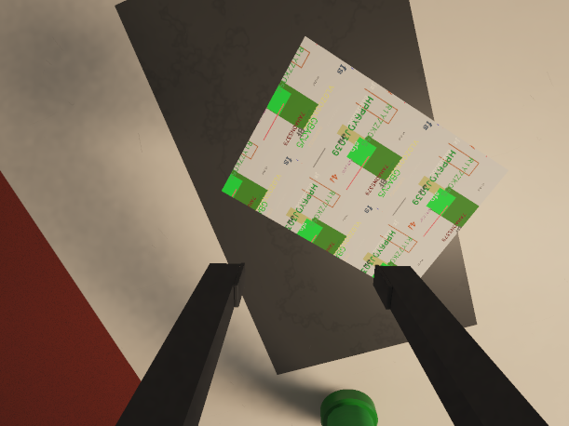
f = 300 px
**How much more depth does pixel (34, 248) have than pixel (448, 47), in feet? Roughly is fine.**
Estimated 3ft.

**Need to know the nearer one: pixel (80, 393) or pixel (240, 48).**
Pretty sure it's pixel (240, 48).

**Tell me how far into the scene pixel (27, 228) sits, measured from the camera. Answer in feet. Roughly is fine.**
It's roughly 4ft from the lens.

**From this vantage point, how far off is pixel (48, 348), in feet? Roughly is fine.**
5ft or so.

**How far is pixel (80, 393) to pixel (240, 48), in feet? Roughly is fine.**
Around 6ft, point to point.

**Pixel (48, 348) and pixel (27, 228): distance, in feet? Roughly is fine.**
The distance is about 2ft.

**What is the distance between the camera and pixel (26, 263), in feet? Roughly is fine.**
Roughly 4ft from the viewpoint.

